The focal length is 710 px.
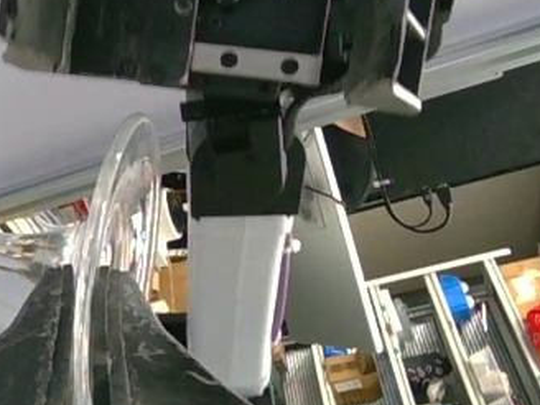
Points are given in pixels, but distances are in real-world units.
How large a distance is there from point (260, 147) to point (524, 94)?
645mm

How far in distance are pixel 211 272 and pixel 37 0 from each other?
264 millimetres

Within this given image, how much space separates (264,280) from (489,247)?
15.012 feet

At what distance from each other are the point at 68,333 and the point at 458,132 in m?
0.86

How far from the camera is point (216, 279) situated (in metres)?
0.41

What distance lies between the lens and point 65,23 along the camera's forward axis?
192 mm

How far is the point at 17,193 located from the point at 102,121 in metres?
0.14

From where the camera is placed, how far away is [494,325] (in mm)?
4218

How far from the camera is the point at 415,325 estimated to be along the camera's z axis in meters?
4.40

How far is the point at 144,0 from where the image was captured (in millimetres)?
227

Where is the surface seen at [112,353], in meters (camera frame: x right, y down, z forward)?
(-0.021, 0.020, 0.094)

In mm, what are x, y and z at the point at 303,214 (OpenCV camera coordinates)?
(39, 17, 1015)

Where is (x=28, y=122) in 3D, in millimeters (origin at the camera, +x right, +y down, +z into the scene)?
(-266, -89, 749)

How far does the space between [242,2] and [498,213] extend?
485.9 centimetres

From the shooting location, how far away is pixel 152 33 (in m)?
0.23

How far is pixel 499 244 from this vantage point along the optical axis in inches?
189.15

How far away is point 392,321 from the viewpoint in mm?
4363

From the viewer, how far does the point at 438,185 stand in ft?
3.01
